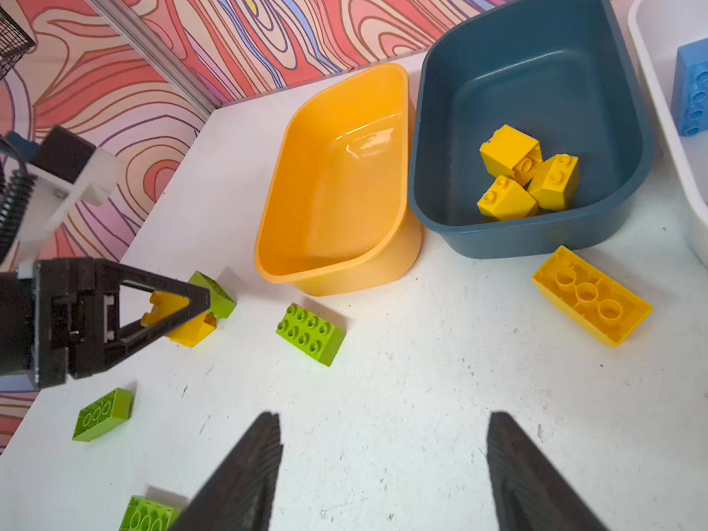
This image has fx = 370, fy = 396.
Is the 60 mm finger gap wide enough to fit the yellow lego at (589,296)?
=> yes
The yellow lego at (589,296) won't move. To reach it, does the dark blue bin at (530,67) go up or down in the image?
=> down
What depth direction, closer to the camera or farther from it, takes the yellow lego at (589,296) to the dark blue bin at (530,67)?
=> farther
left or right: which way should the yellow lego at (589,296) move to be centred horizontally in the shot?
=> left
